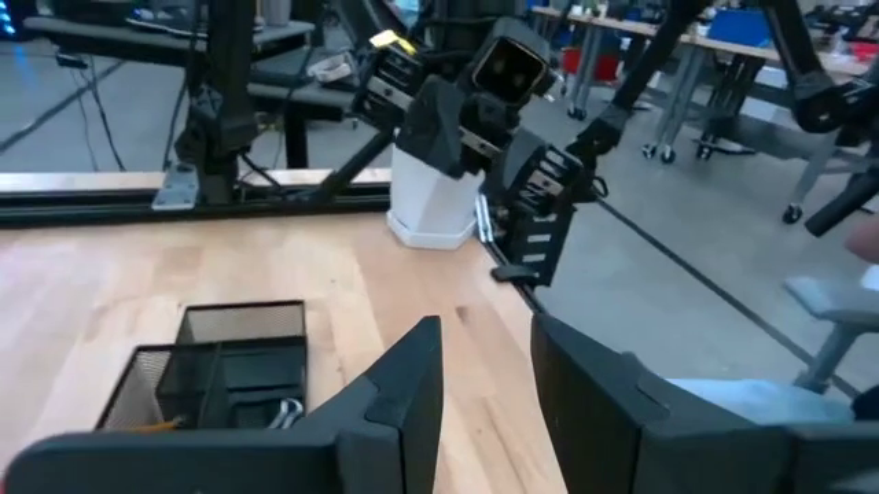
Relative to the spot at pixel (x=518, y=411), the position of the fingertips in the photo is higher.
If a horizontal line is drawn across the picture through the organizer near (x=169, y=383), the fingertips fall above it.
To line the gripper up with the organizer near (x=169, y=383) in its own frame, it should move 194 mm to the left and 129 mm down.
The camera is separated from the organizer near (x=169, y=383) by 295 mm.
